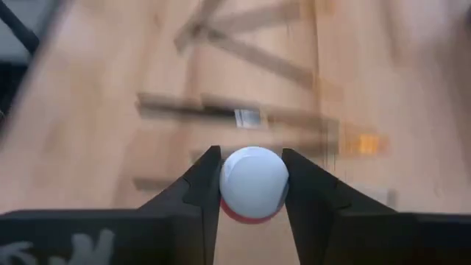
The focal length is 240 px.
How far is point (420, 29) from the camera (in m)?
0.25
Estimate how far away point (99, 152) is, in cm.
23.7
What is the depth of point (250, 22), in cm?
27.9
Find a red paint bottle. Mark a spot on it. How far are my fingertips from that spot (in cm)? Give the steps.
Where the fingertips would meet: pixel (256, 174), depth ≈ 10.9 cm
Red paint bottle: pixel (253, 183), depth ≈ 8.5 cm
Ahead = object depth - fingertip depth = 8.5 - 10.9 = -2.4 cm
Right of the fingertips ≈ -0.3 cm
Down from the fingertips ≈ -0.1 cm
Total distance = sqrt(ahead^2 + right^2 + down^2) = sqrt((-2.4)^2 + (-0.3)^2 + (-0.1)^2) = 2.4 cm
